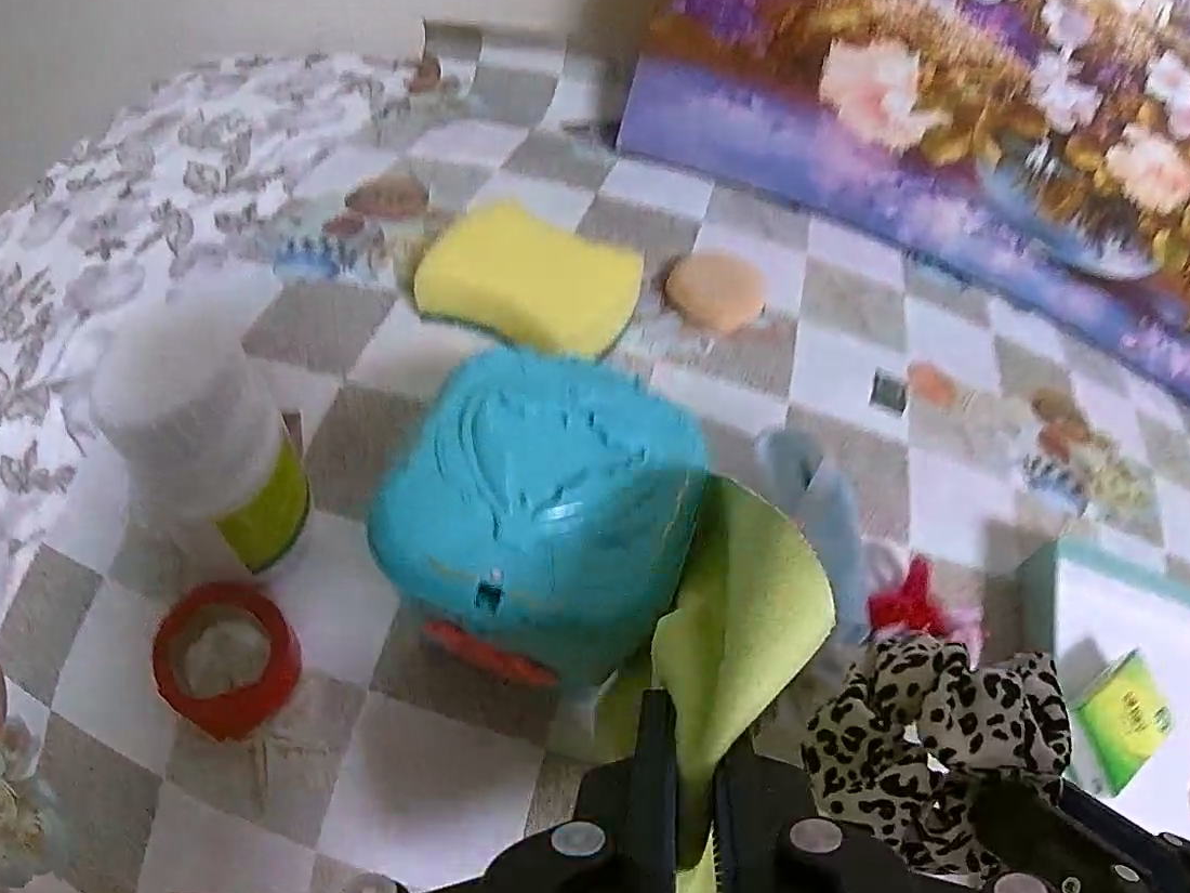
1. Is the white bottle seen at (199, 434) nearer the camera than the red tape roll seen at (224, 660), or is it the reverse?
The nearer one is the white bottle.
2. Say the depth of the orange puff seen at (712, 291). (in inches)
Around 12.6 in.
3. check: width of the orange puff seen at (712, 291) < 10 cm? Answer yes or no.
Yes.
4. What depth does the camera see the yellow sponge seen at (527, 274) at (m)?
Roughly 0.277 m from the viewpoint.
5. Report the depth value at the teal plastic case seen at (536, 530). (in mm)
Close to 158 mm.
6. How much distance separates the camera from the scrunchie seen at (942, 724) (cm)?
The camera is 15.3 cm from the scrunchie seen at (942, 724).
